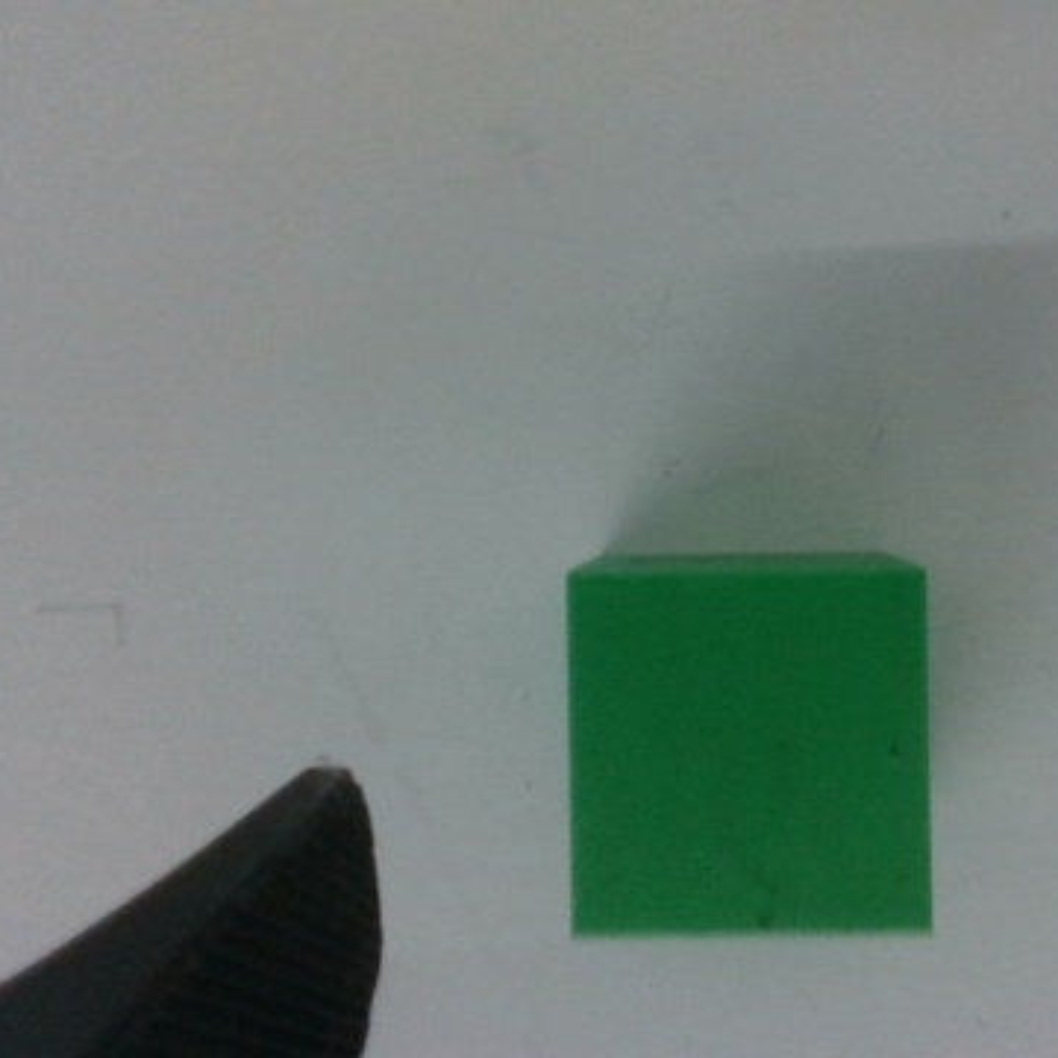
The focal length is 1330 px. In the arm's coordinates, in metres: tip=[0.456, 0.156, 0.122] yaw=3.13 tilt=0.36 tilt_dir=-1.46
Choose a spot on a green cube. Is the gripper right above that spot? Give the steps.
Green cube: pixel (747, 656)
Where the gripper would land: (769, 756)
Offset right in the image: about -0.003 m
Offset up in the image: about 0.013 m
Image right, in the arm's axes = (cos(yaw), sin(yaw)) = (cos(3.13), sin(3.13)) = (-1.000, 0.012)
Image up, in the arm's axes = (-sin(yaw), cos(yaw)) = (-0.012, -1.000)
Move = offset right * image right + offset up * image up = -0.003 * (-1.000, 0.012) + 0.013 * (-0.012, -1.000) = (0.003, -0.013) m
Goal = tip + move = (0.456, 0.156) + (0.003, -0.013) = (0.459, 0.143) m
Length of the move = sqrt(0.003^2 + (-0.013)^2) = 0.013 m
Lined up (within 0.02 m)? 0.013 < 0.02, so yes
